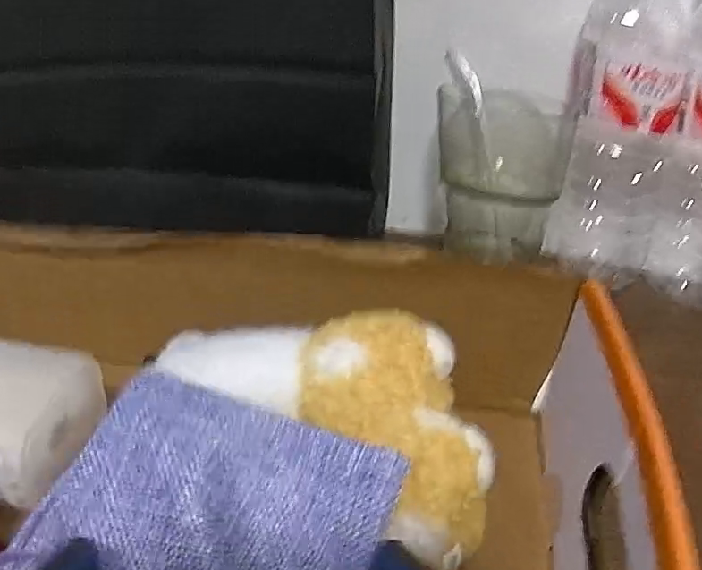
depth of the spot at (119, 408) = 8 inches
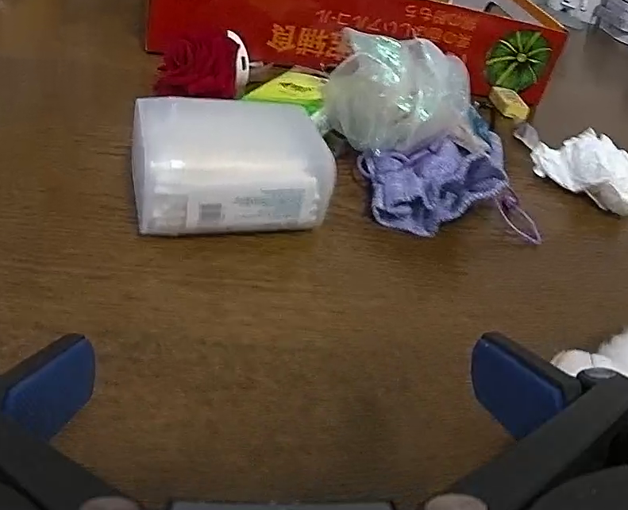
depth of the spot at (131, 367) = 8 inches
